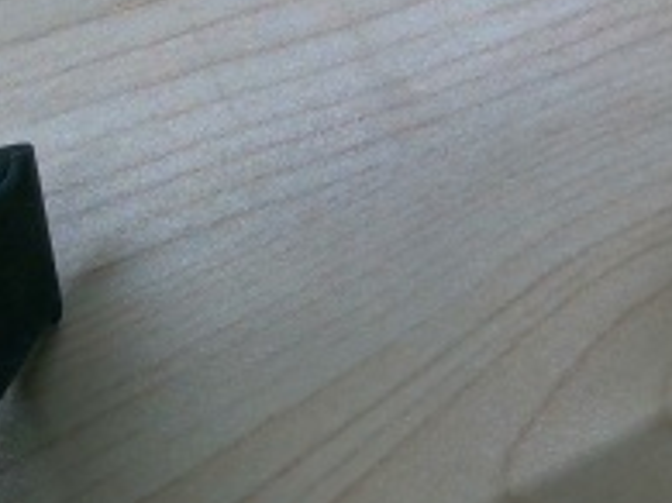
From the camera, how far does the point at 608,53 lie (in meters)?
0.11

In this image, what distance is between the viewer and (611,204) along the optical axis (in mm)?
102

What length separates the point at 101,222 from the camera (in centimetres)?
10.3

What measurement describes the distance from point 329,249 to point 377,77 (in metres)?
0.03

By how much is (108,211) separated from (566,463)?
68 millimetres

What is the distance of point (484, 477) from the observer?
0.09 meters

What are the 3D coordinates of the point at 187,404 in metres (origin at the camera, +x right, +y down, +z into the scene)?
(-0.018, 0.019, 0.096)

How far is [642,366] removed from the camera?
0.313 ft

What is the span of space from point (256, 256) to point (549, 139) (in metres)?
0.04

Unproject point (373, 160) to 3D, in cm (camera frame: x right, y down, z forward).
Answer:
(0.5, -1.3, 10.4)

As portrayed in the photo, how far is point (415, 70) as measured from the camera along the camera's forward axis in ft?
0.35

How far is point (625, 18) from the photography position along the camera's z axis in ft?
0.36

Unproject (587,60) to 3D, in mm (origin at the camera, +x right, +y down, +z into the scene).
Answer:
(37, -28, 108)

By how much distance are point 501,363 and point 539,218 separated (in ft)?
0.07

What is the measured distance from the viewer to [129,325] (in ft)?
0.32

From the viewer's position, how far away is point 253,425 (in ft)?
0.31

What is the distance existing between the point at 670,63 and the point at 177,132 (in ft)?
0.24

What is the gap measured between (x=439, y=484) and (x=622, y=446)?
0.02 m
